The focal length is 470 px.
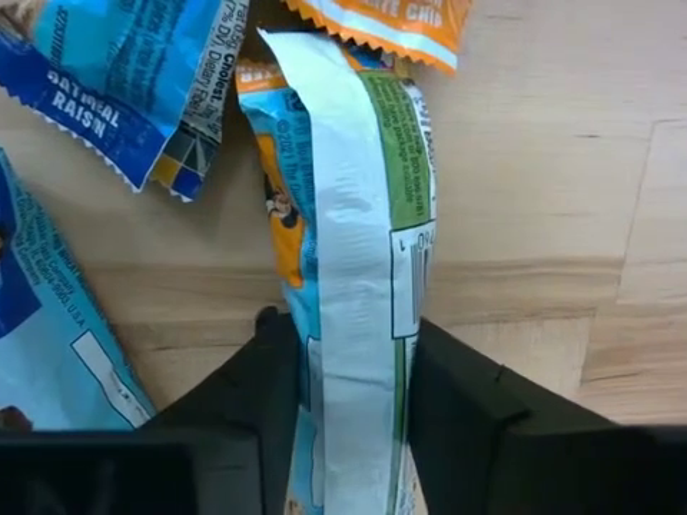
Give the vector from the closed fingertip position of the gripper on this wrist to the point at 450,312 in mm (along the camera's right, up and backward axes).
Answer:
(22, 5, -2)

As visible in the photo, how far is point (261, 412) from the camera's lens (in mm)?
61

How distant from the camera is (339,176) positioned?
0.247ft

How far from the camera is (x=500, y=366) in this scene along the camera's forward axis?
7.9 centimetres

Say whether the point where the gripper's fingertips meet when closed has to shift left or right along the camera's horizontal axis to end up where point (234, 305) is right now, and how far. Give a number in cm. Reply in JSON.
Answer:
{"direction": "left", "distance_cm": 2.8}

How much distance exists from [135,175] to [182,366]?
50 millimetres

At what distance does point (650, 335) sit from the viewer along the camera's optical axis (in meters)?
0.120

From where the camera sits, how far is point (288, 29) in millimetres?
82

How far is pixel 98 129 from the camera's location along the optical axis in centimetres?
8.1

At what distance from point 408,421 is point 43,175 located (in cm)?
8.9

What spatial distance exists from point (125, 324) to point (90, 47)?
0.198 feet

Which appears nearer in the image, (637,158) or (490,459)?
(490,459)

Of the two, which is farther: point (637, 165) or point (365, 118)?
point (637, 165)

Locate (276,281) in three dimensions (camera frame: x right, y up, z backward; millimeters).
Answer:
(-15, -5, -105)

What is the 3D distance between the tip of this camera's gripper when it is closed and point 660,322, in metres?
0.075

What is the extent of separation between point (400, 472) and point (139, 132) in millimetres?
82

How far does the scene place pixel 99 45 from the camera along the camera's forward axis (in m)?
0.069

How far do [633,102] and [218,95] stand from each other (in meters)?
0.084

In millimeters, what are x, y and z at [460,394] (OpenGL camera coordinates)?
(18, -21, -72)

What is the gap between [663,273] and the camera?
0.114 metres

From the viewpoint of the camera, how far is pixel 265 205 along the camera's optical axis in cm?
9.7

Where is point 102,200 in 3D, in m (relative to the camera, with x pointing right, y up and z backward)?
(-0.051, 0.012, -0.094)

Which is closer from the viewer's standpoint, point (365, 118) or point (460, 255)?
point (365, 118)

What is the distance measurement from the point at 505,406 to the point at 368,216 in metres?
0.035

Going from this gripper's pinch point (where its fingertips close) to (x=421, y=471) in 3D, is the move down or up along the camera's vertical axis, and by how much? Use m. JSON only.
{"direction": "down", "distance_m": 0.022}
